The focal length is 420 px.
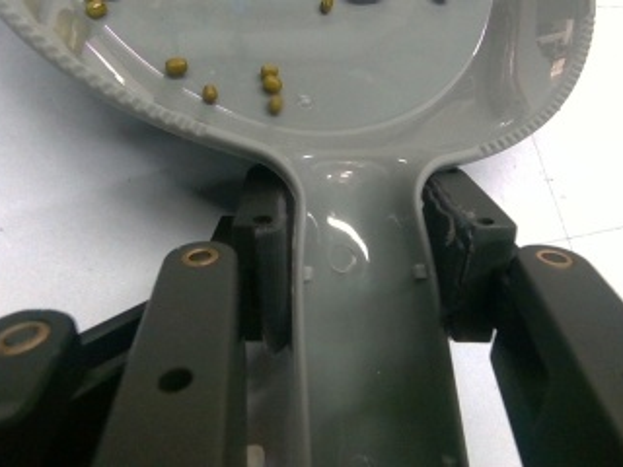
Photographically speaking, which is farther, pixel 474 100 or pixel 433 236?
pixel 474 100

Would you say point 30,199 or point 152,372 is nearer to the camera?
point 152,372

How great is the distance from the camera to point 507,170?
13.5cm

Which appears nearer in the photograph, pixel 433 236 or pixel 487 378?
pixel 433 236

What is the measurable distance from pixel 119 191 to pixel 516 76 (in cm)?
10.9

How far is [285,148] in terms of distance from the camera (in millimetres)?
101

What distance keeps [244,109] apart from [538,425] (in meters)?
0.093

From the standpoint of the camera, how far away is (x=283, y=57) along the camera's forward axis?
4.54 inches

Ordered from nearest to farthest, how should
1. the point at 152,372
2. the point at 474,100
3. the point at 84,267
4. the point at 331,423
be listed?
the point at 152,372
the point at 331,423
the point at 84,267
the point at 474,100

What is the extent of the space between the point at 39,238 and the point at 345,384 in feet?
0.241

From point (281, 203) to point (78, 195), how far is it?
1.99 inches

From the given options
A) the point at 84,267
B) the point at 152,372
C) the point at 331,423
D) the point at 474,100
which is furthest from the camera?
the point at 474,100

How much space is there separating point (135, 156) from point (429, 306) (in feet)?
0.260

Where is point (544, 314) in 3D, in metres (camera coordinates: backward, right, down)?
(-0.063, 0.035, 0.012)

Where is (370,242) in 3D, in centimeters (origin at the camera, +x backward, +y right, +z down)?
(-8.8, 1.2, 0.2)

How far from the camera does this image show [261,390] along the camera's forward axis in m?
0.099

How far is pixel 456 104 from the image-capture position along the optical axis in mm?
120

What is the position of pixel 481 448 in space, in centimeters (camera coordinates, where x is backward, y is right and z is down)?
(-10.8, 4.4, 5.6)

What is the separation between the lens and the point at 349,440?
73 mm

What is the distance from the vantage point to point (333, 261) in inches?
3.37

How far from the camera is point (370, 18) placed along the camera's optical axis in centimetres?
12.7

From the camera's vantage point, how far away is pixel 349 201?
9.2 cm

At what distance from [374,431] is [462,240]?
0.123 ft
